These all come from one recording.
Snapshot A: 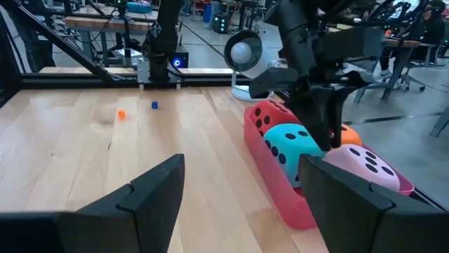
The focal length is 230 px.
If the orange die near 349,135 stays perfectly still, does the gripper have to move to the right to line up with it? Yes
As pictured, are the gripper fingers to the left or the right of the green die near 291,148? Left
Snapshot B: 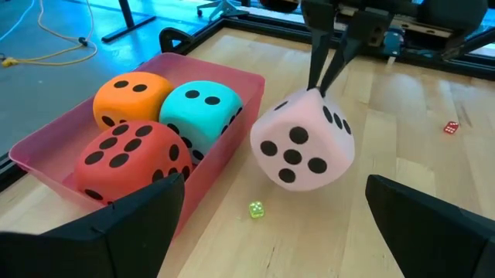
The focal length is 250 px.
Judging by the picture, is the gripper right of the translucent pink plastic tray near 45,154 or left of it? Right
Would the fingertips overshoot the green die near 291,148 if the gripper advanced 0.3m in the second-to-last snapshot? Yes
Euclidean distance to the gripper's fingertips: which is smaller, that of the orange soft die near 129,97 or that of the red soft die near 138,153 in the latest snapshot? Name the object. The red soft die
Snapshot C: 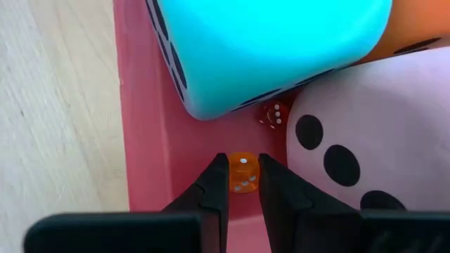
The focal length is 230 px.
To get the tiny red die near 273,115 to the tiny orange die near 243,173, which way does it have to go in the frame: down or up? Down
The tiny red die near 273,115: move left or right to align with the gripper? Left
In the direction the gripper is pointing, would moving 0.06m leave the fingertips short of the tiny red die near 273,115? No
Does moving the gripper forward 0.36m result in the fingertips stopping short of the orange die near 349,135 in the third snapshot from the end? No
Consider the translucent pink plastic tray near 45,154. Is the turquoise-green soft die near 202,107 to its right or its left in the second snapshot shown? Right
